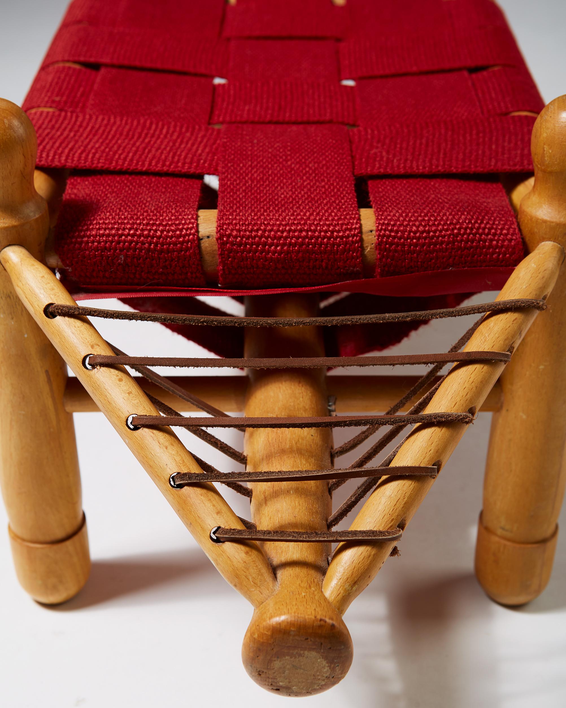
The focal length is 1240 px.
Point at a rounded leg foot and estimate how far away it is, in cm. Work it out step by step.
Pixel: (297, 645)
Edge pixels: (245, 639), (352, 652)
Apparent size = √((352 − 245)² + (652 − 639)²) = 108 px
True size ≈ 6.0 cm
Depth = focal length × true size ÷ apparent size = 1240 × 6.0 ÷ 108 = 68.9 cm
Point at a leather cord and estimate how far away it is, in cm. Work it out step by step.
Pixel: (288, 323)
Edge pixels: (47, 316), (542, 309)
Apparent size = √((542 − 47)² + (316 − 309)²) = 495 px
True size ≈ 31.0 cm
Depth = focal length × true size ÷ apparent size = 1240 × 31.0 ÷ 495 = 77.7 cm
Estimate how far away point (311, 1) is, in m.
1.09
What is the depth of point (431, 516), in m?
1.04
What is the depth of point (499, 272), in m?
0.83
